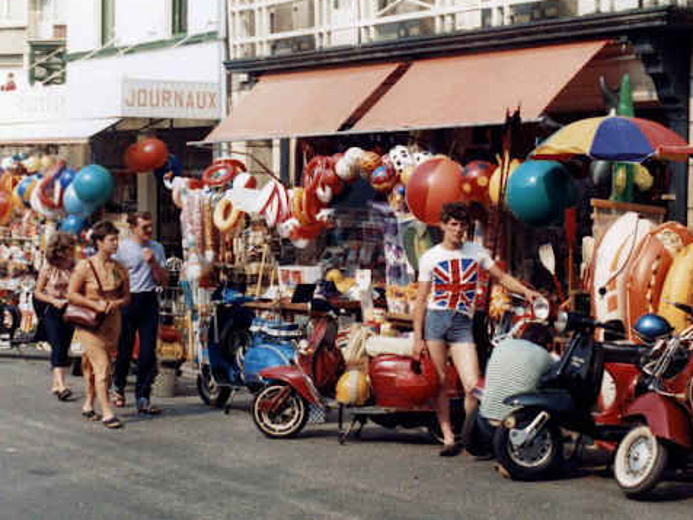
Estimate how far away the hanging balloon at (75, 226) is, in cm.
2017.2
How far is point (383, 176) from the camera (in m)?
15.312
